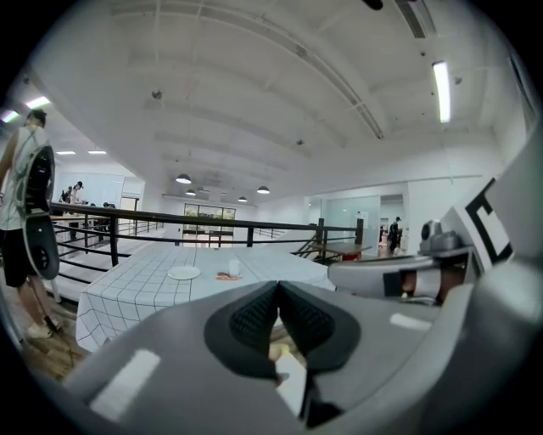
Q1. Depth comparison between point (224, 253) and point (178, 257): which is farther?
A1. Point (224, 253)

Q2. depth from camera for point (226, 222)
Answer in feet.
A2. 3.9 feet

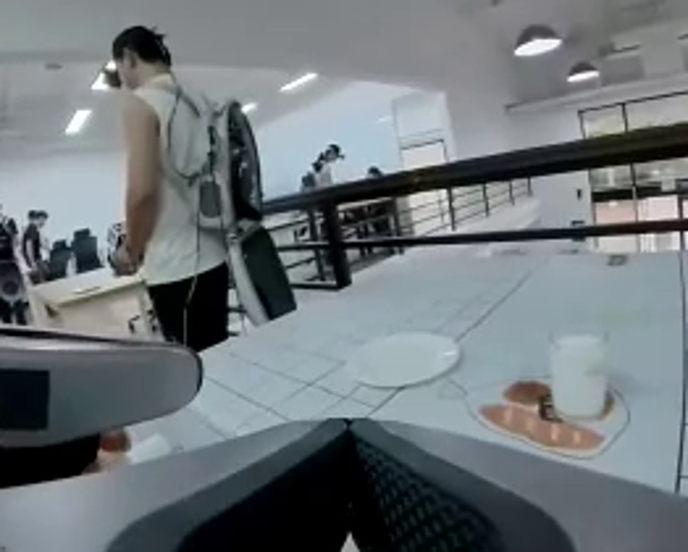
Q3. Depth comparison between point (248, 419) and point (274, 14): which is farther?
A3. Point (274, 14)

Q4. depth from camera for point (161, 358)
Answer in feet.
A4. 0.4 feet

